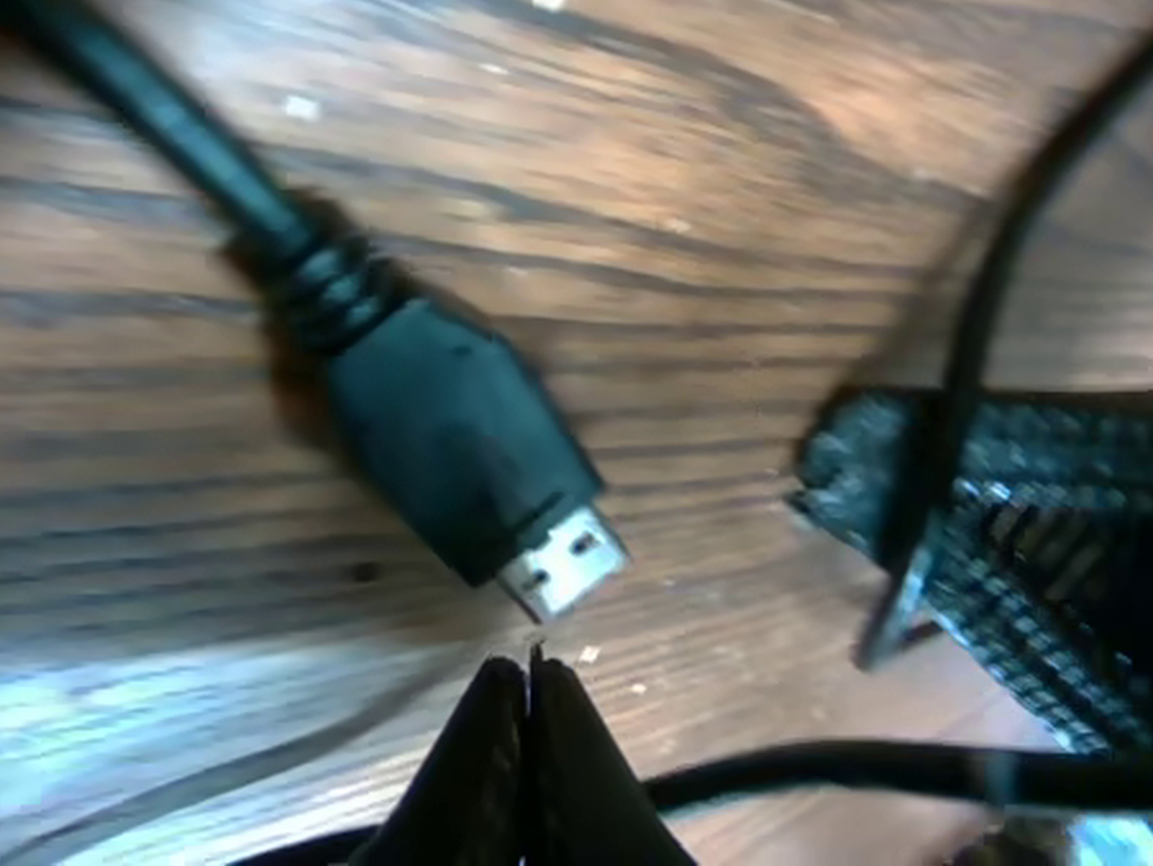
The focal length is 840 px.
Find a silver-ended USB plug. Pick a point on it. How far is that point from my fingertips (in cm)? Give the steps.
Where the fingertips would meet: pixel (527, 701), depth ~ 9.5 cm
Silver-ended USB plug: pixel (559, 570), depth ~ 8.8 cm
Ahead = object depth - fingertip depth = 8.8 - 9.5 = -0.7 cm
Right of the fingertips ~ 0.4 cm
Down from the fingertips ~ -1.7 cm
Total distance = sqrt(ahead**2 + right**2 + down**2) = sqrt((-0.7)**2 + 0.4**2 + (-1.7)**2) = 1.9 cm
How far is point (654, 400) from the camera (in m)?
0.09
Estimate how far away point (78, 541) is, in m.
0.07
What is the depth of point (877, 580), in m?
0.16
